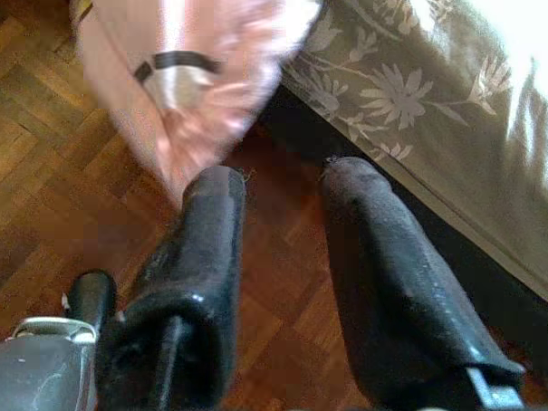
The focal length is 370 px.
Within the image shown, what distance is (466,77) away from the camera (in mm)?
375

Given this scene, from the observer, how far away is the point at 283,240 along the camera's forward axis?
0.729 meters

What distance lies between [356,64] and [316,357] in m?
0.570

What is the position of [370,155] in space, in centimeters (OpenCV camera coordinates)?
(14.4, -7.6, 55.0)

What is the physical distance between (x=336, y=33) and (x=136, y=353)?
0.404 meters

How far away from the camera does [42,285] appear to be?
590 millimetres

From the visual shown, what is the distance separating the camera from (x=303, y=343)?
731 mm

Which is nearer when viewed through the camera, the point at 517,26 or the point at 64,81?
the point at 517,26

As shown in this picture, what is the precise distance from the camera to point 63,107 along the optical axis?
0.621 metres

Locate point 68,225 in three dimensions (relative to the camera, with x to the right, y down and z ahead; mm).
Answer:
(-349, 35, 608)

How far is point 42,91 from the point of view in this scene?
613 millimetres

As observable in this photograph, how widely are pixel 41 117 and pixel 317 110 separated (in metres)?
0.465

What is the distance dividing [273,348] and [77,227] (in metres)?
0.424

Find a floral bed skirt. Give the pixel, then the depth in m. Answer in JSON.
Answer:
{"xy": [408, 92], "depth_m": 0.419}

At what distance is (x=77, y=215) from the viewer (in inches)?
24.17

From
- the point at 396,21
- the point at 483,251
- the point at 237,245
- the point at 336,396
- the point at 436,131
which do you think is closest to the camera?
the point at 237,245

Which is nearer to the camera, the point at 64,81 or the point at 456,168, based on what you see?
the point at 456,168

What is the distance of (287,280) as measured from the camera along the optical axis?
728mm
